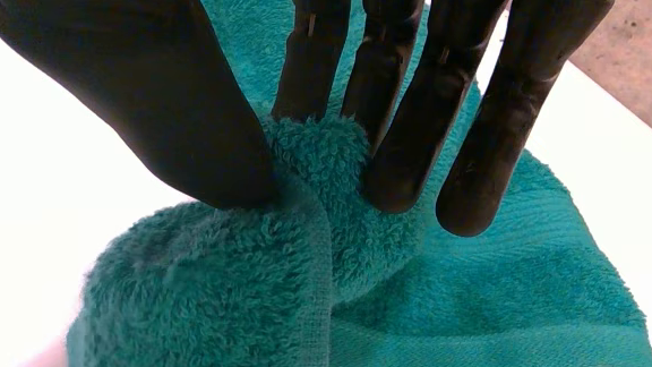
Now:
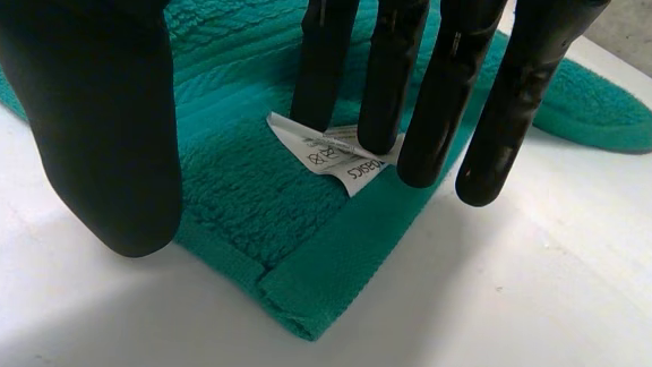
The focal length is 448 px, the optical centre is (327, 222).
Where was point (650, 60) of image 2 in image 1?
[616, 82]
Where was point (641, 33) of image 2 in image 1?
[610, 55]
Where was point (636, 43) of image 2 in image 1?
[605, 64]
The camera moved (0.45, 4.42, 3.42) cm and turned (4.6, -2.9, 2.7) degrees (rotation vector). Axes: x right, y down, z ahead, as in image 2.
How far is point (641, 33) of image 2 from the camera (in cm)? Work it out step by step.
Match in image 1: (610, 55)
Lens distortion: small
Corrected for the turn = (610, 55) rotated by (-4.6, 2.9, -2.7) degrees = (627, 76)
Shift in y = 76 − 33 = 43 px
Pixels from centre = 76 − 222 = -146 px
Depth = (focal length × move down − pixels from centre × move ahead) / shift = (448 × 4.42 − (-146) × 3.42) / 43 = (1980.16 − (-499.32)) / 43 = 2479.48 / 43 = 57.7 cm
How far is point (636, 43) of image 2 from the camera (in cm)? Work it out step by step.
Match in image 1: (605, 64)
Lens distortion: small
Corrected for the turn = (605, 64) rotated by (-4.6, 2.9, -2.7) degrees = (622, 86)
Shift in y = 86 − 43 = 43 px
Pixels from centre = 86 − 222 = -136 px
Depth = (focal length × move down − pixels from centre × move ahead) / shift = (448 × 4.42 − (-136) × 3.42) / 43 = (1980.16 − (-465.12)) / 43 = 2445.28 / 43 = 56.9 cm
